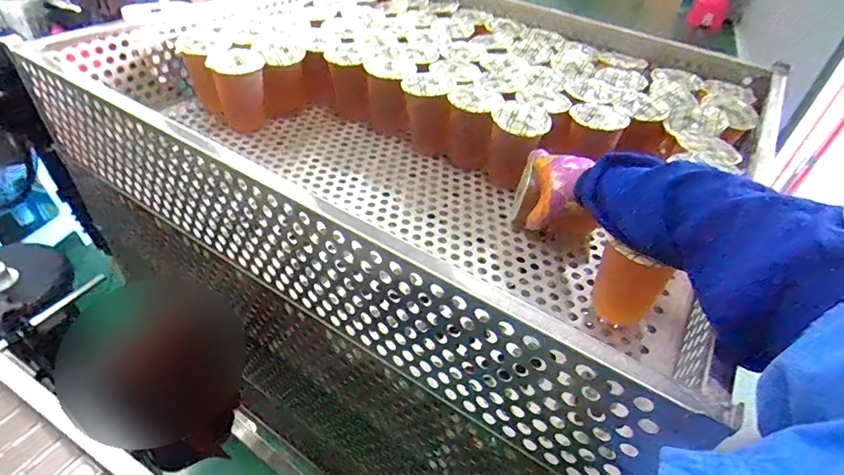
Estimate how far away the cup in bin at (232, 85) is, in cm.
80.3
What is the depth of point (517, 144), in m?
0.701
